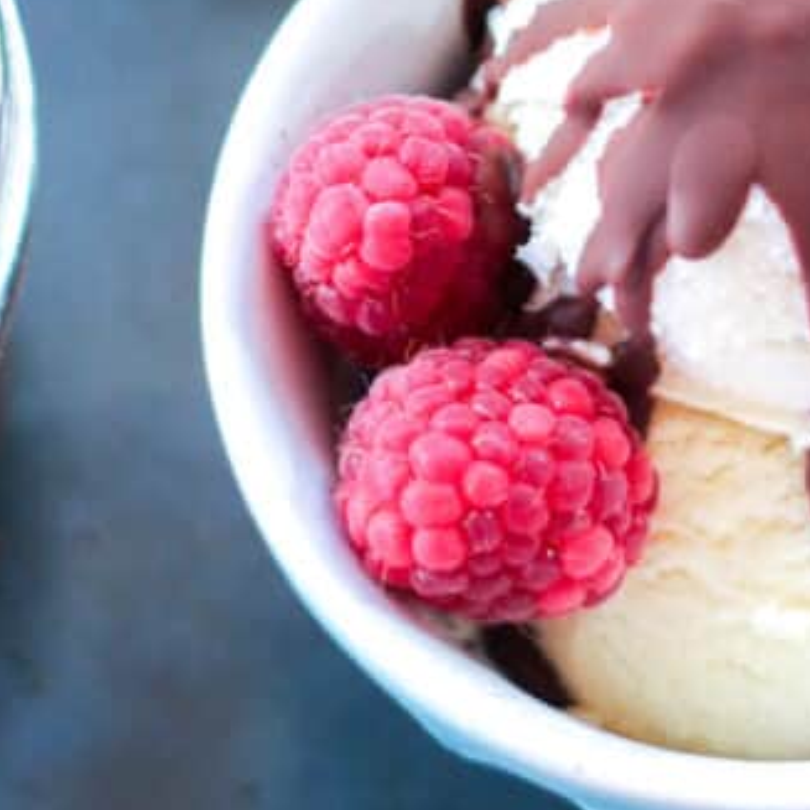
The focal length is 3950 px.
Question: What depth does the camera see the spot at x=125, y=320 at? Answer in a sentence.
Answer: It's about 31.2 centimeters away.

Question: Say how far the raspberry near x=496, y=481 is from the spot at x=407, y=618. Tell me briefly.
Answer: About 1.6 centimeters.

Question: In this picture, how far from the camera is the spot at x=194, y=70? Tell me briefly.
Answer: Looks like 32.2 centimeters.

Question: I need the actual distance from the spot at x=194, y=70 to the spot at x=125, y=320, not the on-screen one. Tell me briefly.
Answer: approx 2.2 centimeters

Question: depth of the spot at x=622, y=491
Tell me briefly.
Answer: Close to 25.9 centimeters.

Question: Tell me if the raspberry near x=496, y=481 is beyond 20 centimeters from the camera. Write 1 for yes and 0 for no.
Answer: 1

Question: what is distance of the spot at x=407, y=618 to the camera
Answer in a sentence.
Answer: It's about 26.4 centimeters away.

